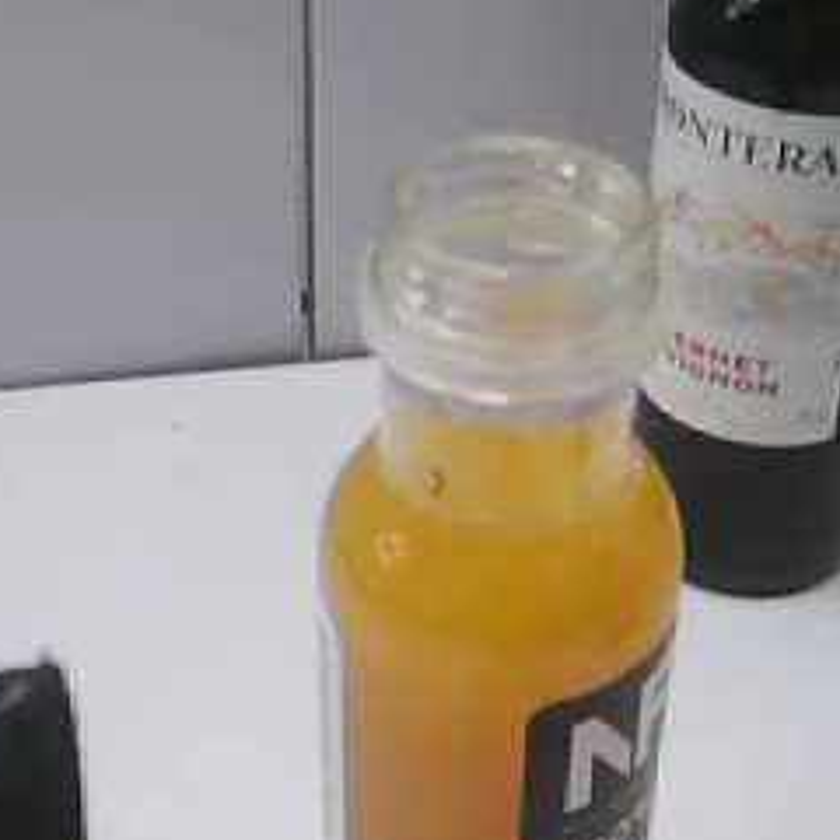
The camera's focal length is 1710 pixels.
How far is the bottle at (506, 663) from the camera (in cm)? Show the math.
True size: about 4.5 cm
Endpoints: (323, 663), (670, 663)
Size in pixels = 670 - 323 = 347 px
Distance from the camera = focal length * true size / size in pixels = 1710 * 4.5 / 347 = 22.2 cm
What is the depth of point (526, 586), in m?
0.20
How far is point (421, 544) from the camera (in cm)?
20.5
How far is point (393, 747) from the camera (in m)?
0.22
